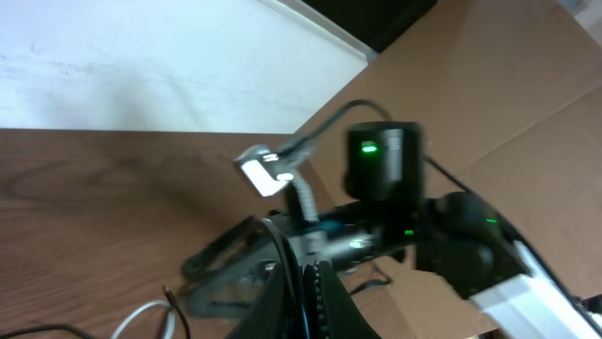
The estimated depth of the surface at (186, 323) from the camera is 0.487 m.
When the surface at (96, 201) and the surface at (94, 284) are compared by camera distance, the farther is the surface at (96, 201).
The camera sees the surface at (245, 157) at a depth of 0.238 m.
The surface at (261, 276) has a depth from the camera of 0.219 m.
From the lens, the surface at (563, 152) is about 0.724 m away.
